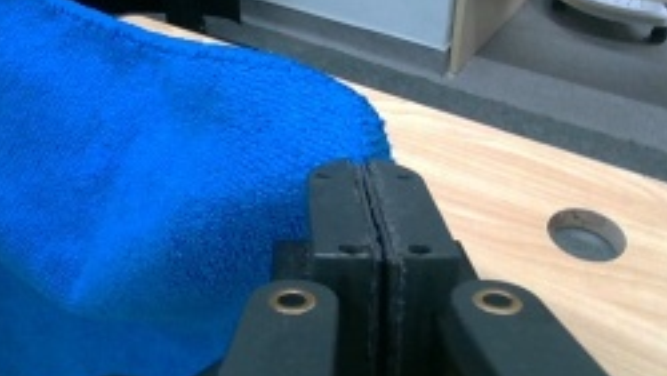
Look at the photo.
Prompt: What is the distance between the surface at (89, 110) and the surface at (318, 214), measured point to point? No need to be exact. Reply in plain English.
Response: From the surface at (89, 110) to the surface at (318, 214) it is 110 millimeters.

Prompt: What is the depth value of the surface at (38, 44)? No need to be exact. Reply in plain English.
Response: The distance between the lens and the surface at (38, 44) is 172 millimeters.

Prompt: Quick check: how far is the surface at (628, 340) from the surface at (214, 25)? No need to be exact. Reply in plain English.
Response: From the surface at (628, 340) to the surface at (214, 25) it is 1853 millimeters.

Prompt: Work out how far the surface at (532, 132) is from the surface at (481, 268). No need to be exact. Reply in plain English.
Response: Straight-line distance, the surface at (532, 132) to the surface at (481, 268): 1159 millimeters.

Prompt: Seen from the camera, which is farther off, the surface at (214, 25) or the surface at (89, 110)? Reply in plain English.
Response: Of the surface at (214, 25) and the surface at (89, 110), the more distant from the viewpoint is the surface at (214, 25).

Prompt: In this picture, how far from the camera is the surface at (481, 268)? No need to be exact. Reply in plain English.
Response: The camera depth at the surface at (481, 268) is 378 millimeters.

